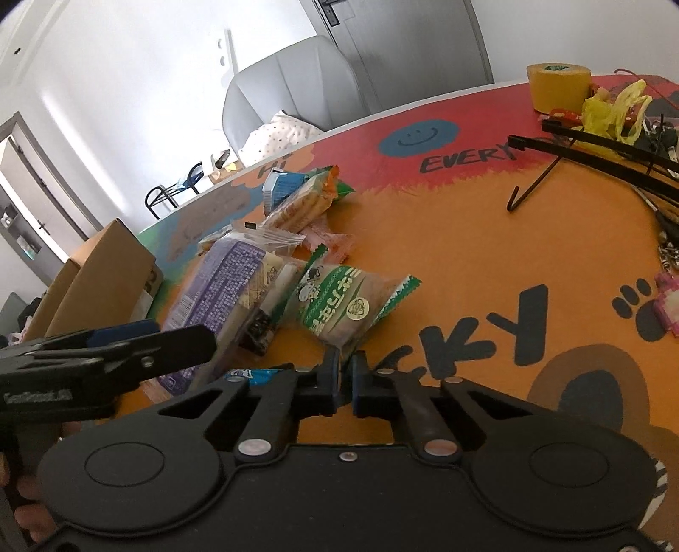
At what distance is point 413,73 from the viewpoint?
1514 millimetres

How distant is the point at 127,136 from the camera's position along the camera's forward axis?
178.0 cm

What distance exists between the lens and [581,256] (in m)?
0.15

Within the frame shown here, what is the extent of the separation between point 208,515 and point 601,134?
1.098ft

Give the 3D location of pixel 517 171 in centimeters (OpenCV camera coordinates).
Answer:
(13.9, -9.0, 22.5)

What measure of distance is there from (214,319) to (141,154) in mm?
2493

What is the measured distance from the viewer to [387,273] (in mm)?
210

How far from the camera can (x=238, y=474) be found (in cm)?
4.8

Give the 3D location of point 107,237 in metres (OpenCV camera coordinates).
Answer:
(-0.262, -0.046, 0.270)

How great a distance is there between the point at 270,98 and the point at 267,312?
3.114 ft

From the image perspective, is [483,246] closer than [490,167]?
Yes

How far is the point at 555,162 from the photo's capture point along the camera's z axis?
20.6cm

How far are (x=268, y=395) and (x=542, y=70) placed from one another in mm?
383

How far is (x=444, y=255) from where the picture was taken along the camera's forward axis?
200mm

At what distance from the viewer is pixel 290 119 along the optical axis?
88.2cm

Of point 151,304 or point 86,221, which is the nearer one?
point 151,304

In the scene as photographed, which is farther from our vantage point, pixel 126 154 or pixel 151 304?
pixel 126 154

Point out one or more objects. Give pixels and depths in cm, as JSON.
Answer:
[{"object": "green-and-white wrapped bun", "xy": [344, 308], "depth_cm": 16.4}]
